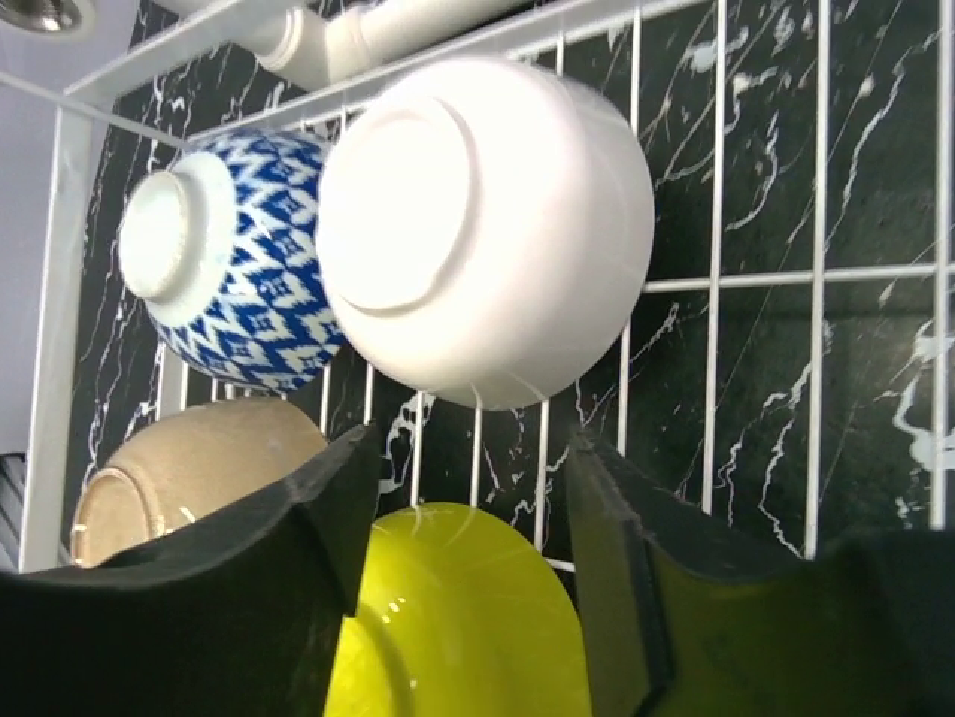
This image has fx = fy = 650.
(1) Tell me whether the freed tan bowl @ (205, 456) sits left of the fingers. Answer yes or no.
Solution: Yes.
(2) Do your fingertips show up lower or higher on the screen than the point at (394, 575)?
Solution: Higher.
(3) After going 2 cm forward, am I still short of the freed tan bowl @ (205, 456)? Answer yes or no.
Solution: Yes.
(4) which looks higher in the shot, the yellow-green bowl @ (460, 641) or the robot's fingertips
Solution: The robot's fingertips.
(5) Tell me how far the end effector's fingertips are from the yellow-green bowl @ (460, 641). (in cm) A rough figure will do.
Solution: ~5 cm.
